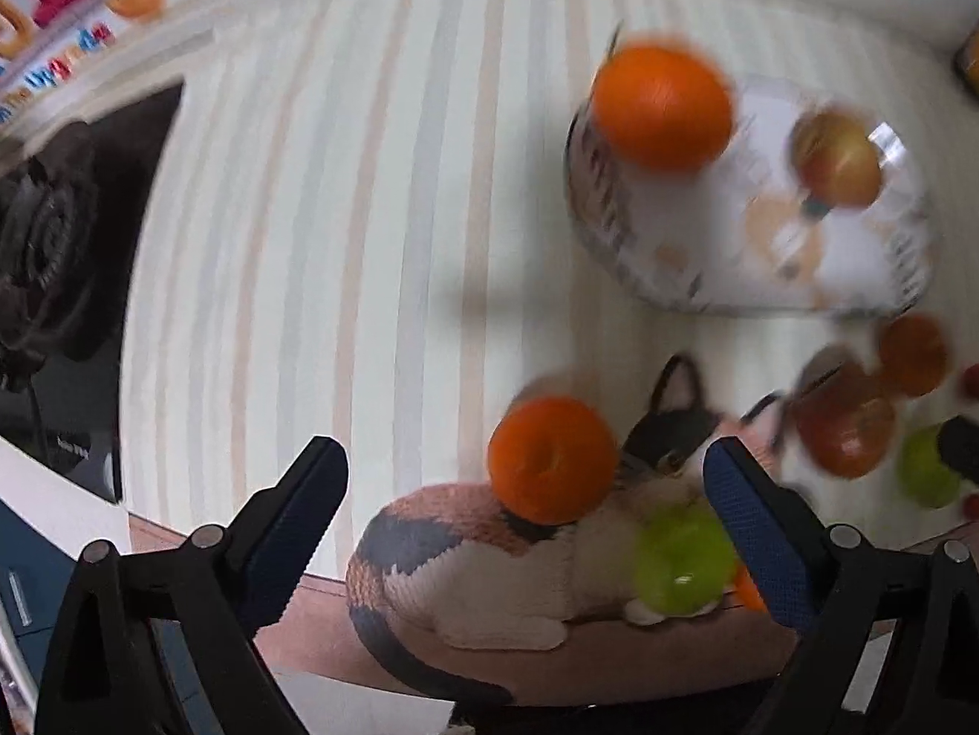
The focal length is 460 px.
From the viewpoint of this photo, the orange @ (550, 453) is 0.200 m away.
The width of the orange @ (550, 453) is 0.063 m.
